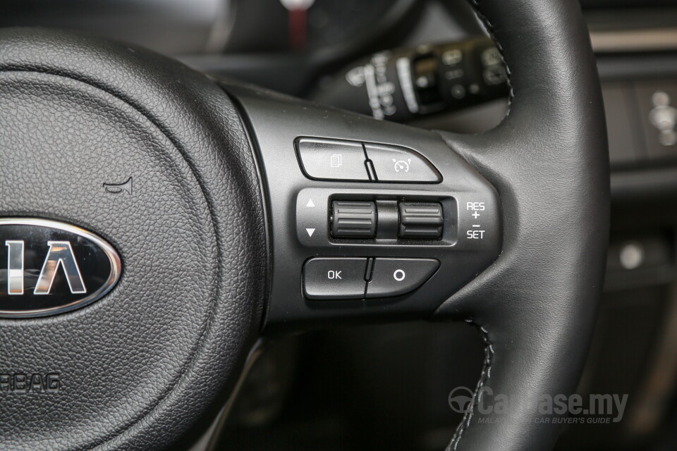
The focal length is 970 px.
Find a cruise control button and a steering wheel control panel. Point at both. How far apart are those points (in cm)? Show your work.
Cruise control button: pixel (399, 275), depth: about 31.3 cm
Steering wheel control panel: pixel (364, 213), depth: about 30.6 cm
Offset in the image plane: about 2.3 cm
Depth offset = 31.3 - 30.6 = 0.7 cm
Distance = sqrt(offset in the image plane^2 + depth offset^2) = sqrt(2.3^2 + 0.7^2) = 2.4 cm
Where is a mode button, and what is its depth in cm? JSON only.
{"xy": [332, 159], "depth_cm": 31.1}
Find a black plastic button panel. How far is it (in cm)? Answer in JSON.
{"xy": [363, 161], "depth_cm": 31.3}
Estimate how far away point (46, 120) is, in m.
0.300
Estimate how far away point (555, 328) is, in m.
0.302
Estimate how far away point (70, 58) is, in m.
0.303
